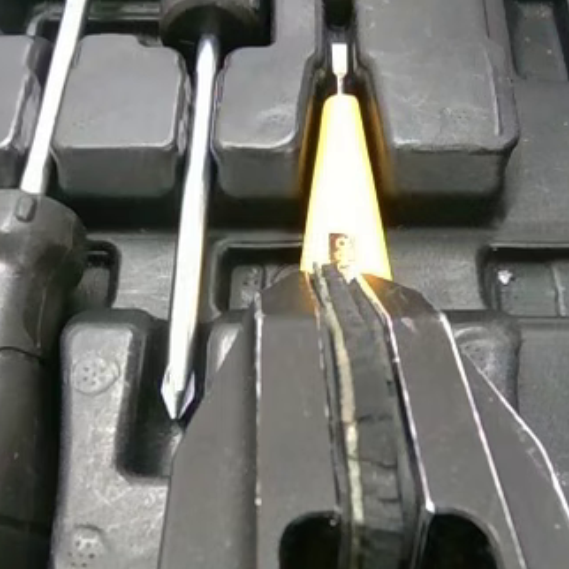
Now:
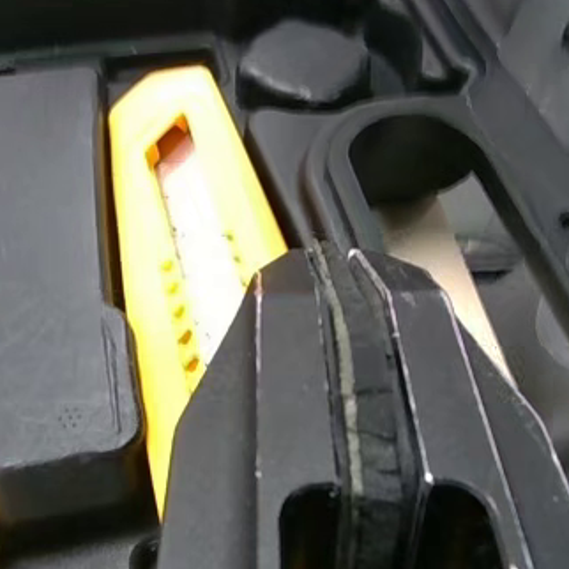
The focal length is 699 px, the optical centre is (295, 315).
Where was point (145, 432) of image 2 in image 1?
[516, 139]
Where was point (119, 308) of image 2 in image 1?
[494, 40]
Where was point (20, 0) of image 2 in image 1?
out of view
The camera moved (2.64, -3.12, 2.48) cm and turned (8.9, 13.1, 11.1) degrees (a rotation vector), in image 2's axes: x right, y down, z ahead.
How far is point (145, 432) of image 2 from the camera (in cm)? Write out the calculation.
Match in image 1: (516, 139)
Lens distortion: small
Without the rotation = (516, 139) rotated by (-8.9, -13.1, -11.1) degrees = (321, 234)
Disparity in y = 234 − 432 = -198 px
Pixels from centre = 234 − 315 = -81 px
Depth = (focal length × move down − pixels from centre × move ahead) / disparity = (699 × (-3.12) − (-81) × 2.48) / (-198) = (-2180.88 − (-200.88)) / (-198) = -1980 / (-198) = 10.0 cm
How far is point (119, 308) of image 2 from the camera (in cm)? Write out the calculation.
Match in image 1: (494, 40)
Lens distortion: small
Without the rotation = (494, 40) rotated by (-8.9, -13.1, -11.1) degrees = (283, 149)
Disparity in x = 283 − 119 = 164 px
Pixels from centre = 283 − 295 = -12 px
Depth = (focal length × move right − pixels from centre × move ahead) / disparity = (699 × 2.64 − (-12) × 2.48) / 164 = (1845.36 − (-29.76)) / 164 = 1875.12 / 164 = 11.4 cm
